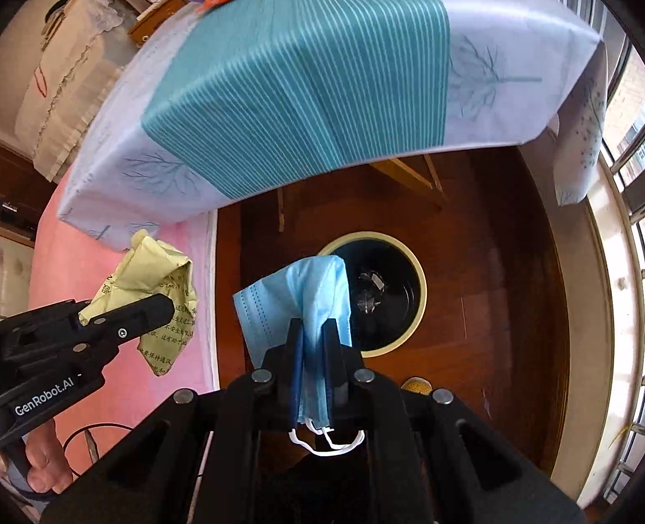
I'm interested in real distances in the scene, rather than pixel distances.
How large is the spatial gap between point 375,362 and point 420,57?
27.55 inches

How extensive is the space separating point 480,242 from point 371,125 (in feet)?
2.08

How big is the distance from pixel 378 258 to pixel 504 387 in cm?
55.1

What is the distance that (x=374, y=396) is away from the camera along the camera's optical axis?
0.223 ft

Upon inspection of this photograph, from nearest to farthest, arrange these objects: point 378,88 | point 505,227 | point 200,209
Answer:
point 378,88 < point 200,209 < point 505,227

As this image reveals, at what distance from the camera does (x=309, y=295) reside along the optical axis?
0.12 m

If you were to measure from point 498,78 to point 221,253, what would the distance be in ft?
2.19

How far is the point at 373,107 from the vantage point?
0.15 meters

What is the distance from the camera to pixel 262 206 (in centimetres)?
87.3

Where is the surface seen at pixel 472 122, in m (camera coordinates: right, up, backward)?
(0.127, 0.116, -0.163)

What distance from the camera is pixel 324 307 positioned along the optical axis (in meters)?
0.12

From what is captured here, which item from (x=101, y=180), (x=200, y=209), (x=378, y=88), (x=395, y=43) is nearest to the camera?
(x=395, y=43)

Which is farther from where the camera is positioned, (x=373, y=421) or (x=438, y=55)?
(x=438, y=55)

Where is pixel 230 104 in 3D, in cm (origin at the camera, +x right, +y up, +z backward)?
(-6.0, 10.4, -13.8)

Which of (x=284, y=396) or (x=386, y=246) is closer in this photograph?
(x=284, y=396)

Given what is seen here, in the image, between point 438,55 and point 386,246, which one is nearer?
point 438,55

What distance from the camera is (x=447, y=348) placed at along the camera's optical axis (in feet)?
2.03

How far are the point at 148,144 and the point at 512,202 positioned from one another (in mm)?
875

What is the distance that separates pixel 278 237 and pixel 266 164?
634mm

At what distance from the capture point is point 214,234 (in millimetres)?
576

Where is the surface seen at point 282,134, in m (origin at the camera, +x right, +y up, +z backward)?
(-0.029, 0.095, -0.172)

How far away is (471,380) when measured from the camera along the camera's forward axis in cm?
57.6

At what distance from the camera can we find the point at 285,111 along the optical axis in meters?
0.15
